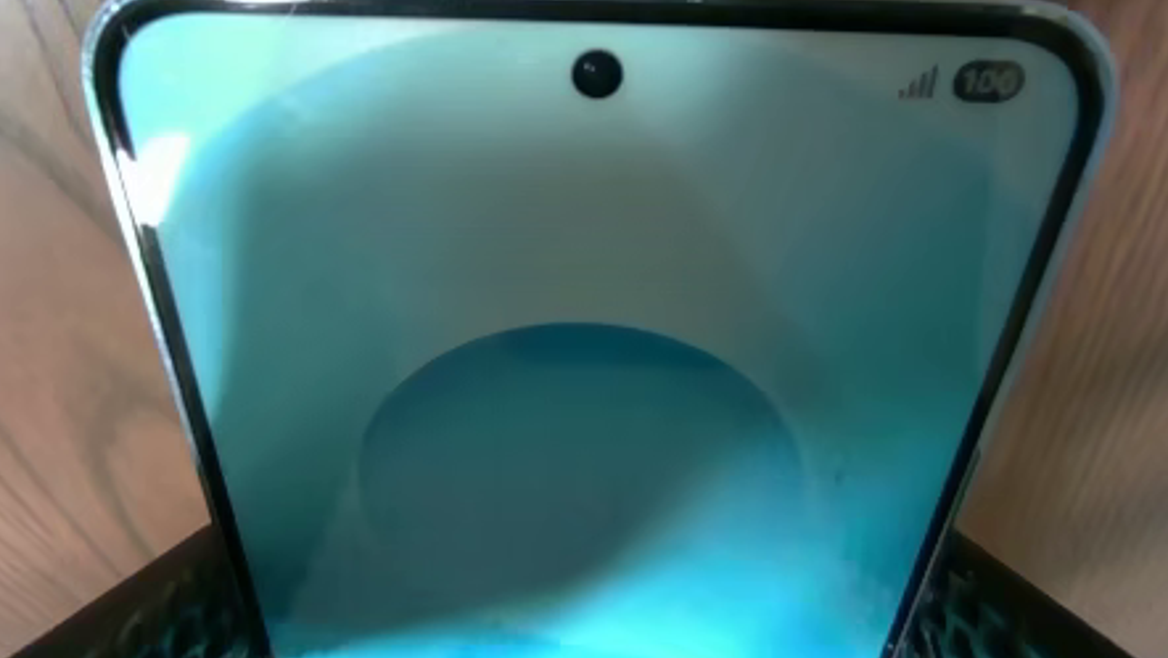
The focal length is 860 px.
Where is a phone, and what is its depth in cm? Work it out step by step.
Location: (593, 249)
Edge pixels: (164, 355), (1001, 388)
Size in pixels = √((1001 − 164)² + (388 − 355)²) = 838 px
Physical size ≈ 7.2 cm
Depth = focal length × physical size ÷ size in pixels = 860 × 7.2 ÷ 838 = 7.4 cm
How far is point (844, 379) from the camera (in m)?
0.073
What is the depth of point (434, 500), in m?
0.082
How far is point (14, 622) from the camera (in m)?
0.337
